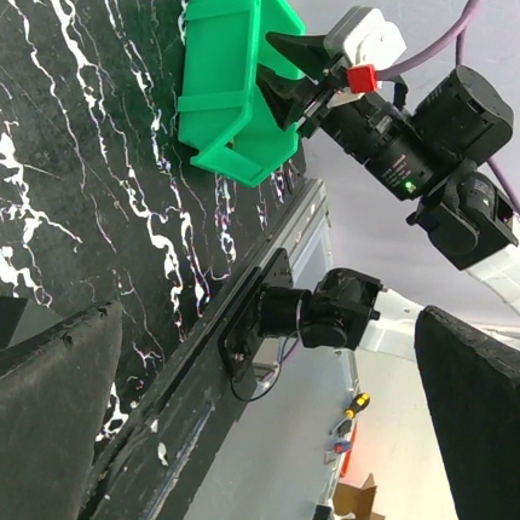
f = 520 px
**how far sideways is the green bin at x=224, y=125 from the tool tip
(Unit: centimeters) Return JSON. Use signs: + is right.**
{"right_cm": -4.2}

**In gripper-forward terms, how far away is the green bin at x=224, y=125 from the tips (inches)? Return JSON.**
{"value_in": 12.0}

